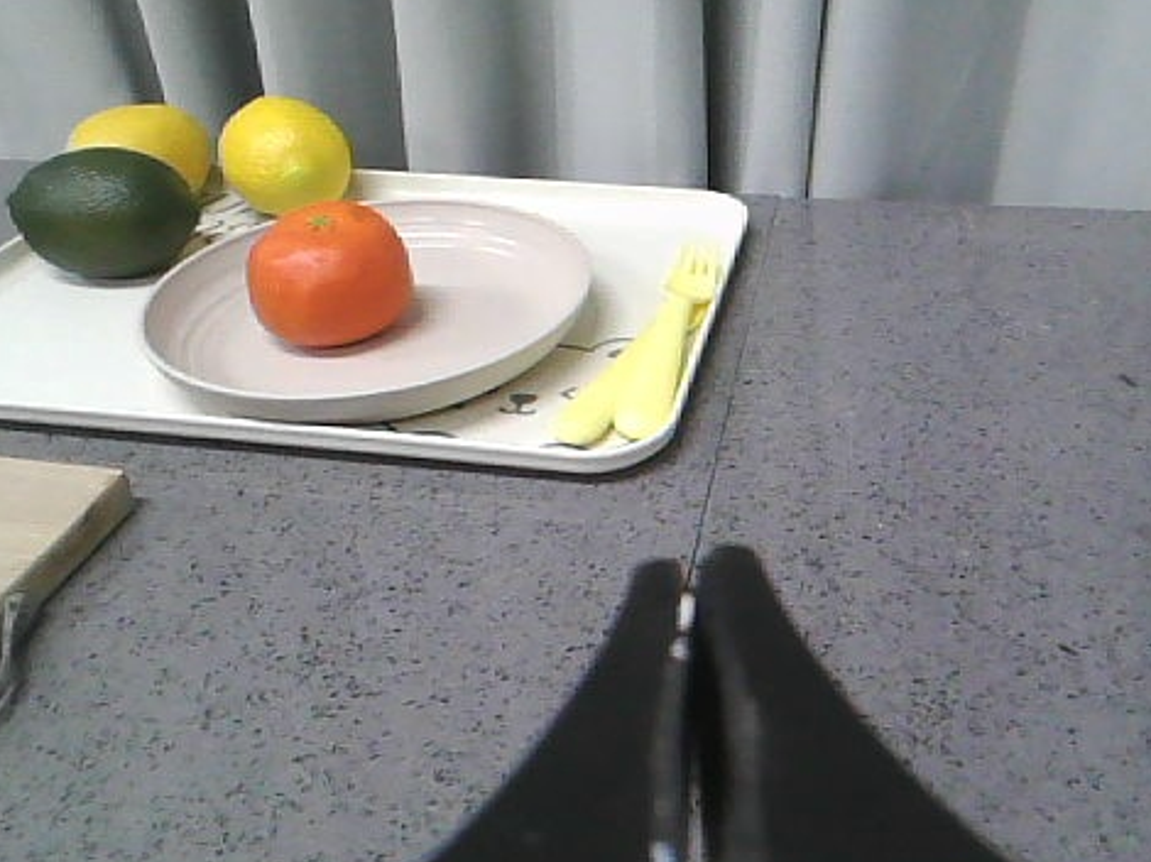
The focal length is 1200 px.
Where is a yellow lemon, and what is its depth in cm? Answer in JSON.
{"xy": [285, 153], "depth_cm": 64.1}
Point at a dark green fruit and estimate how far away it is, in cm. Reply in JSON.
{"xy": [99, 209], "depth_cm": 58.3}
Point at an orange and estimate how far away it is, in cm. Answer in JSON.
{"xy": [329, 270], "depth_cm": 51.5}
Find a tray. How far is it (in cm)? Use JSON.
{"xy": [18, 341], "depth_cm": 56.8}
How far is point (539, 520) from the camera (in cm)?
44.1
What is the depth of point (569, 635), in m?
0.386
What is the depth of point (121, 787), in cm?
33.9
